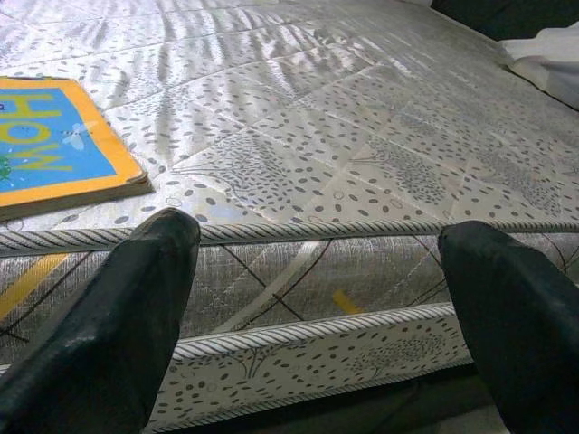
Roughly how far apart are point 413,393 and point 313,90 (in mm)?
386

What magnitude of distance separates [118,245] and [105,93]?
12.47 inches

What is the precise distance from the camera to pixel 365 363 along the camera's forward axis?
0.34m

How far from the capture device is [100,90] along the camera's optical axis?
338 millimetres

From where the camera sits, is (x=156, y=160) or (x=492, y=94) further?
(x=492, y=94)

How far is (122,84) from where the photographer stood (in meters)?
0.36

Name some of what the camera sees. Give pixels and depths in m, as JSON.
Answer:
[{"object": "book", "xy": [54, 146], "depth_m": 0.255}]

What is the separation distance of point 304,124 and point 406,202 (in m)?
0.14

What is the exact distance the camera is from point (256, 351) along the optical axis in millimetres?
256

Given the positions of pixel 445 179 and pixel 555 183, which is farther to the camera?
pixel 555 183

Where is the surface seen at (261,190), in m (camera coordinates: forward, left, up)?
(0.274, 0.021, 0.018)

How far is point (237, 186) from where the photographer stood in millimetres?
272

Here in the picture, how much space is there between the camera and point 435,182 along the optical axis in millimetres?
354

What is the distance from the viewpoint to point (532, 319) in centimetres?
6.5

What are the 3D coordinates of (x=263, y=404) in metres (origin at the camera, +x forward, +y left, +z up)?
(0.342, 0.024, -0.177)

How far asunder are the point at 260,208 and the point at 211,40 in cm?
36.4

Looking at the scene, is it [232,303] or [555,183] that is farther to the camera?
[555,183]

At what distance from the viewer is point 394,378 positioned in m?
0.40
